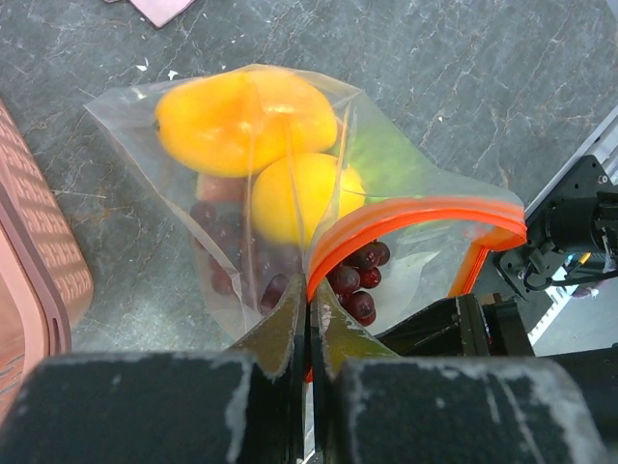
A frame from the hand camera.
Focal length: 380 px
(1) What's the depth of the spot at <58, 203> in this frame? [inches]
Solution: ~12.0in
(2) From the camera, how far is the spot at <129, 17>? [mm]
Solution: ~320mm
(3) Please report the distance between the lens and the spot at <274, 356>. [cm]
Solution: ~7.3cm
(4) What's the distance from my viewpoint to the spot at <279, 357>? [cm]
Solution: ~7.2cm
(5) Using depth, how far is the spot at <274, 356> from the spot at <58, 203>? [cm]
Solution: ~31.1cm
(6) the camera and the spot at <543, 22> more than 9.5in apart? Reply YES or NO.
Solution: YES
